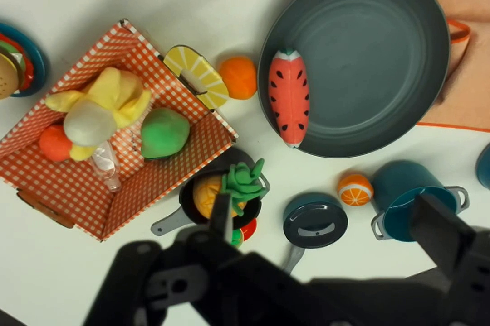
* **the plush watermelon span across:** 5.1 cm
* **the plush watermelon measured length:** 12.6 cm
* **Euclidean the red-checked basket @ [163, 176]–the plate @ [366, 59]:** 32.5 cm
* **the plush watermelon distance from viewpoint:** 42.7 cm
